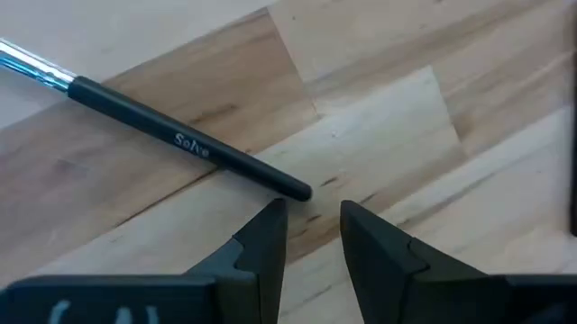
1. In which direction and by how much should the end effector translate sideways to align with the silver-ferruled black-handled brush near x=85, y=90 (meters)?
left 0.073 meters
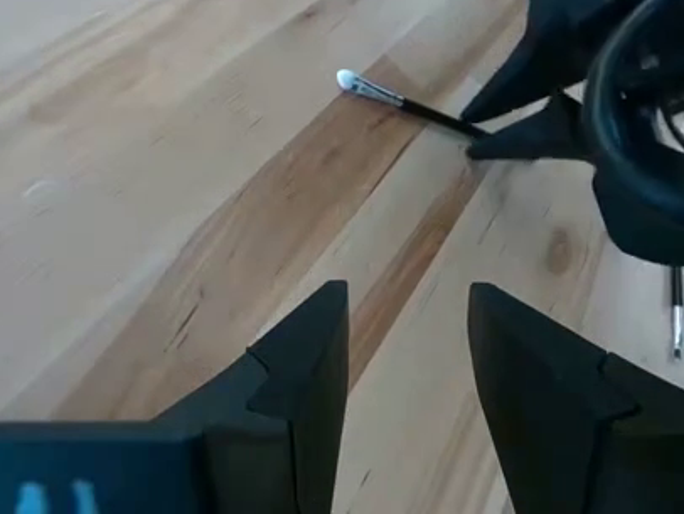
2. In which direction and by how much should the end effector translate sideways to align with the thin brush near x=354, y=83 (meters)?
left 0.018 meters
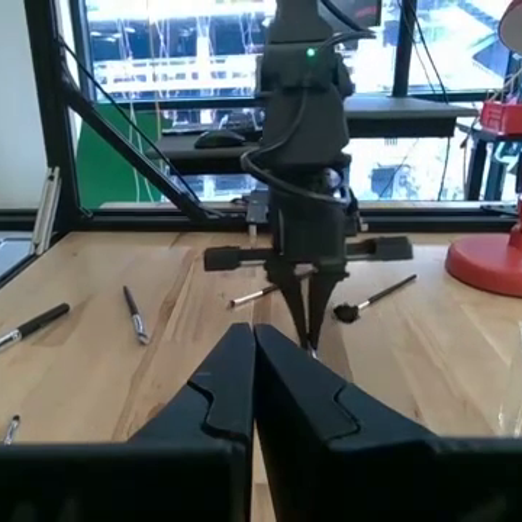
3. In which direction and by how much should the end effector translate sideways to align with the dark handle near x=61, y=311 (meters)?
left 0.176 meters
